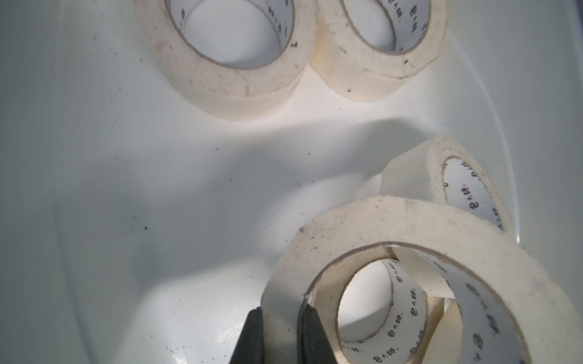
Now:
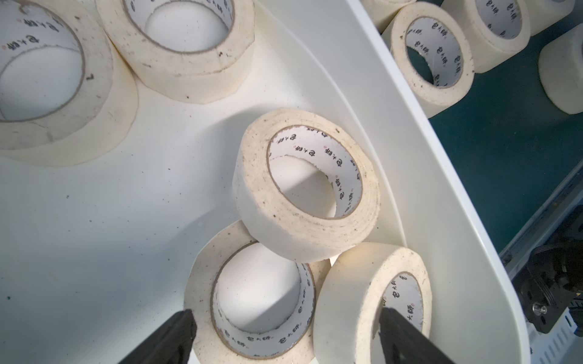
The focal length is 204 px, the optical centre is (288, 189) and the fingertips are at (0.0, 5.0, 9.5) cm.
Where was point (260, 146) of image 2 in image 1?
[438, 169]
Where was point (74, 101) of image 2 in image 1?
[275, 63]
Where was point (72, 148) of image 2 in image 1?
[250, 107]
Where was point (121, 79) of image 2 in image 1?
[310, 54]
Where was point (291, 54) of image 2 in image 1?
[454, 81]
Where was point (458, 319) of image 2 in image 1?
out of view
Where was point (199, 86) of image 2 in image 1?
[370, 85]
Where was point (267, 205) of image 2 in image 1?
[450, 225]
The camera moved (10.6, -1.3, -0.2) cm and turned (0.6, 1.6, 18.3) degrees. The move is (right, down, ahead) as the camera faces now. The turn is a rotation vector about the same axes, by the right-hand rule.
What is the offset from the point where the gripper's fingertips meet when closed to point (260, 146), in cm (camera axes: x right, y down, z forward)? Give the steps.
In image 1: (438, 169)
Lens distortion: small
Corrected for the turn = (438, 169) rotated by (-0.6, -1.6, -18.3) degrees = (416, 127)
Disparity in x = 416 - 260 = 156 px
Pixels from centre = 416 - 288 = 128 px
Depth = (focal length * move right - pixels from centre * move ahead) / disparity = (204 * 10.6 - 128 * (-0.2)) / 156 = (2162.4 - (-25.6)) / 156 = 2188 / 156 = 14.0 cm
Right of the camera: about -1.9 cm
Down from the camera: about -2.8 cm
Offset = (right, down, depth) - fingertips = (-1.9, -2.8, 14.0) - (0.0, 5.0, 9.5) = (-1.9, -7.8, 4.5) cm
Between the fingers? no
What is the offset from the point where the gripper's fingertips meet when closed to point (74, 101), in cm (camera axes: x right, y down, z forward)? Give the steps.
In image 1: (275, 63)
Lens distortion: small
Corrected for the turn = (275, 63) rotated by (-0.6, -1.6, -18.3) degrees = (231, 77)
Disparity in x = 231 - 74 = 157 px
Pixels from centre = 231 - 288 = -57 px
Depth = (focal length * move right - pixels from centre * move ahead) / disparity = (204 * 10.6 - (-57) * (-0.2)) / 157 = (2162.4 - 11.4) / 157 = 2151 / 157 = 13.7 cm
Right of the camera: about -14.4 cm
Down from the camera: about -5.6 cm
Offset = (right, down, depth) - fingertips = (-14.4, -5.6, 13.7) - (0.0, 5.0, 9.5) = (-14.4, -10.6, 4.2) cm
Between the fingers? no
